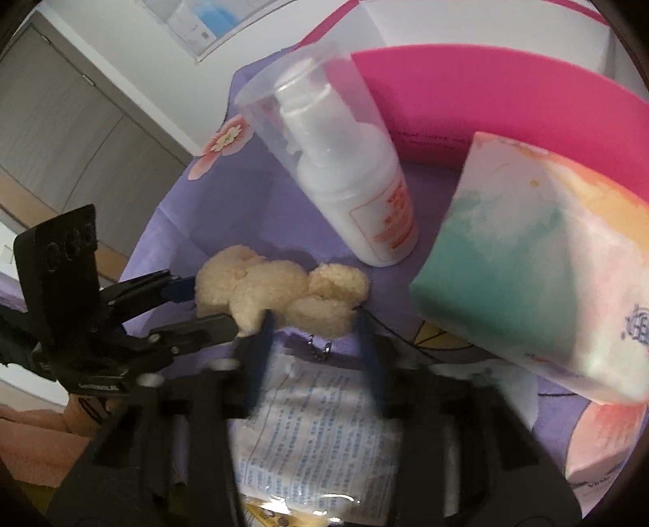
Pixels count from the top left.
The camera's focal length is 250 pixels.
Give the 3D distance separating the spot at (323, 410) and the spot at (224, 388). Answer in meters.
~0.054 m
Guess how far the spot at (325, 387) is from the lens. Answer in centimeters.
~11.2 cm
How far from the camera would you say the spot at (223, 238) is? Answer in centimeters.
~23.5 cm
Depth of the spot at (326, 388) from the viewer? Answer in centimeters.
~11.1 cm
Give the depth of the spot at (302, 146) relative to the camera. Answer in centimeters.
~7.8 cm
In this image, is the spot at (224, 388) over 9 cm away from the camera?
no
